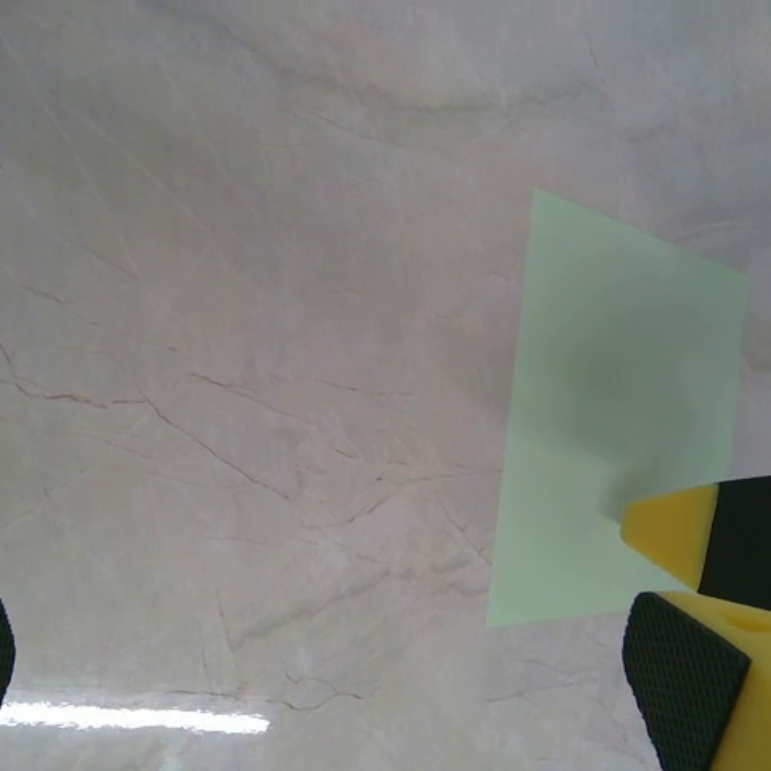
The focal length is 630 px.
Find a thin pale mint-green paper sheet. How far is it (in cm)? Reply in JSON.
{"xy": [628, 352], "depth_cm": 31.1}
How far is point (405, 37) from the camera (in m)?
0.23
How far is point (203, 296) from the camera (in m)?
0.20
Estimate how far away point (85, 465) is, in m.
0.18
